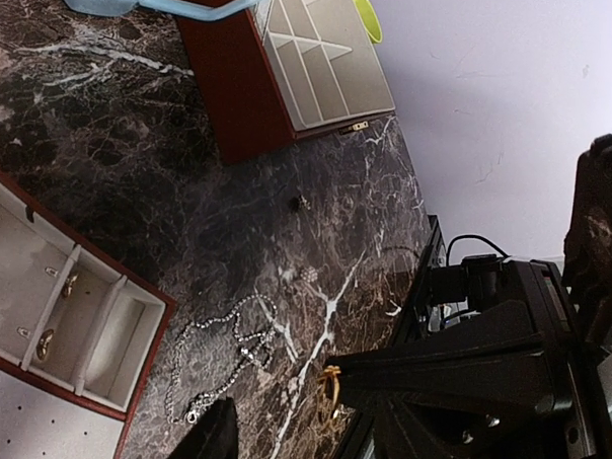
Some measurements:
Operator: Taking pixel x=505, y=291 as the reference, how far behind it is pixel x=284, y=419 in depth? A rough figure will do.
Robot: 10 centimetres
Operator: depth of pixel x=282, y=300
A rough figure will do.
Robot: 25 centimetres
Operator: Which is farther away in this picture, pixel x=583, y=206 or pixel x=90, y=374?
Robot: pixel x=90, y=374
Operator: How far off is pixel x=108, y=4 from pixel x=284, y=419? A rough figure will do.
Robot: 29 centimetres
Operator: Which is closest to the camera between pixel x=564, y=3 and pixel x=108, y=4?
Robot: pixel x=108, y=4
